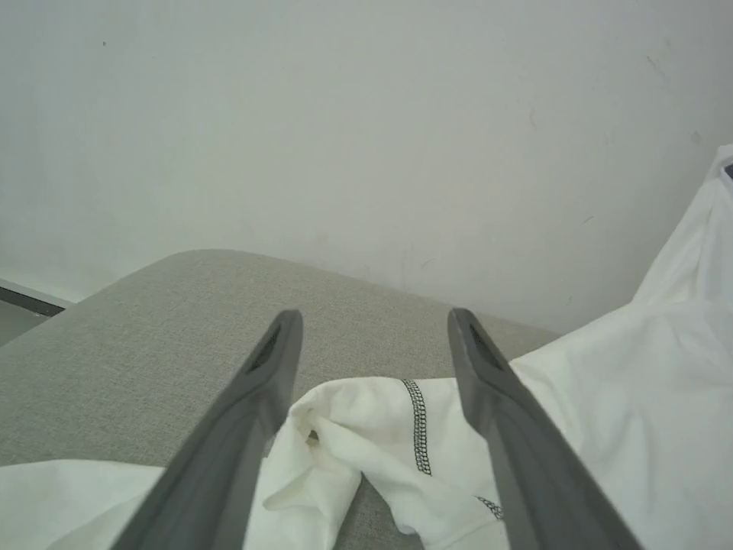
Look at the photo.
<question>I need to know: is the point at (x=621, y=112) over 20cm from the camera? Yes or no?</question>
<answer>yes</answer>
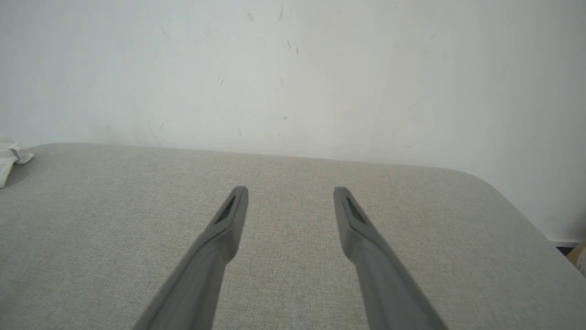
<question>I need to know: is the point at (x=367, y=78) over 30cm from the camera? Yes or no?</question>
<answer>yes</answer>
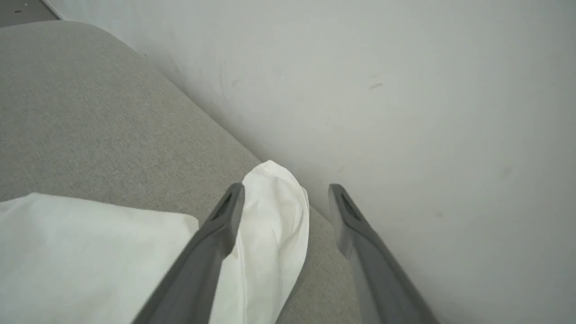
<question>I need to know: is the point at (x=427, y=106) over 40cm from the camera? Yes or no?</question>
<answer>no</answer>
